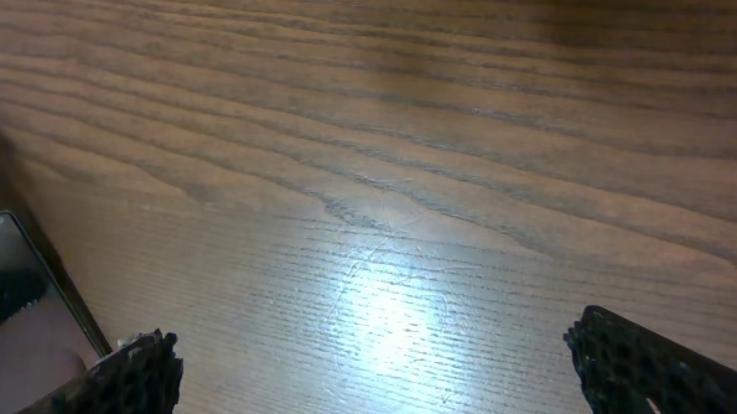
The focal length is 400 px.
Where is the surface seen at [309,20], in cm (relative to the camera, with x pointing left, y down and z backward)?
(2.7, -8.5, -18.2)

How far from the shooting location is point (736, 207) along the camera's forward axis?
6.40 inches

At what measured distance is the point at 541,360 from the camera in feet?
0.64

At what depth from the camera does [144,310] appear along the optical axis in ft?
0.81

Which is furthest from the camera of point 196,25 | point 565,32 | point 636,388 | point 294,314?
point 294,314

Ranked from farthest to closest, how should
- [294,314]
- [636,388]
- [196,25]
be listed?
1. [294,314]
2. [196,25]
3. [636,388]

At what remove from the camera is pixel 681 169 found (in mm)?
164

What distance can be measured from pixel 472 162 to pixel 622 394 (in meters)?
0.12

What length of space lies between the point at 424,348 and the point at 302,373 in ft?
0.24

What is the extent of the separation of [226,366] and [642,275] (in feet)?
0.74

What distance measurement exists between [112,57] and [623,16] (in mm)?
241

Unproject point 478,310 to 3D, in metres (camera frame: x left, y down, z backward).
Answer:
(-0.054, 0.050, -0.197)

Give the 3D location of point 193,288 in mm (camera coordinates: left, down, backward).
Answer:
(103, 48, -233)

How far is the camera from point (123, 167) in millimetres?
225

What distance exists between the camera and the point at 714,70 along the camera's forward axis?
15.4 centimetres

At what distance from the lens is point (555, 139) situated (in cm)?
17.1

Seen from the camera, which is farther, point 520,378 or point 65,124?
point 65,124

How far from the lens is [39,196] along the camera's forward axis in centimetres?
24.4

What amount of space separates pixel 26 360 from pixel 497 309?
0.29 metres

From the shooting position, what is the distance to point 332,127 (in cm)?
19.2

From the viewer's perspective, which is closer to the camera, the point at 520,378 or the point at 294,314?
the point at 520,378

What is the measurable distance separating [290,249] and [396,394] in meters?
0.10

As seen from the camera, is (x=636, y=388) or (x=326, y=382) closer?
(x=636, y=388)
